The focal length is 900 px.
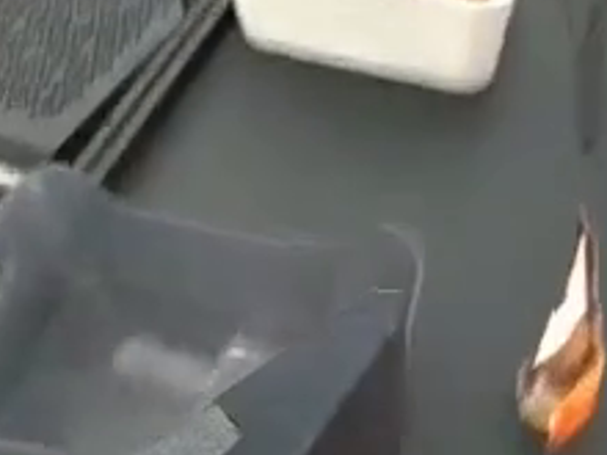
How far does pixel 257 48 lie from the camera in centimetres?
62.9

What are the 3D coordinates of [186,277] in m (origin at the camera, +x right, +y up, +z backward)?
(-0.058, -0.025, -0.482)

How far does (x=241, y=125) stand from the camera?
1.911ft

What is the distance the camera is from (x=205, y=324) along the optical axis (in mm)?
489

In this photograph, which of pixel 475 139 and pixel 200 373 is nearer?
pixel 200 373

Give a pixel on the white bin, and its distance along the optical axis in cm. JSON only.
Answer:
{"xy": [371, 1], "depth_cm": 55.2}

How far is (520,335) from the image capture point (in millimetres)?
475

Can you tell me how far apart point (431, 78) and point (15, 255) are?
0.282 meters

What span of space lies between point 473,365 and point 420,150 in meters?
0.157

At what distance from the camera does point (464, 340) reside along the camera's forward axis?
0.475m

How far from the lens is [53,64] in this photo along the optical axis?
1.042 metres

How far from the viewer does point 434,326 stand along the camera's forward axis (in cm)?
48.1

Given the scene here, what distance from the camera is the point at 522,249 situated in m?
0.510

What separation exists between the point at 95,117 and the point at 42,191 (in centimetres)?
57.1

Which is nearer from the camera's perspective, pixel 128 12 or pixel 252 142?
pixel 252 142

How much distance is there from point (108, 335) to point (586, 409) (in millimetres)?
246

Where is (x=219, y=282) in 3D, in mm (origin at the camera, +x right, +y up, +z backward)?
(-41, -28, -479)

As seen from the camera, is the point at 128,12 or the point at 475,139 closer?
the point at 475,139
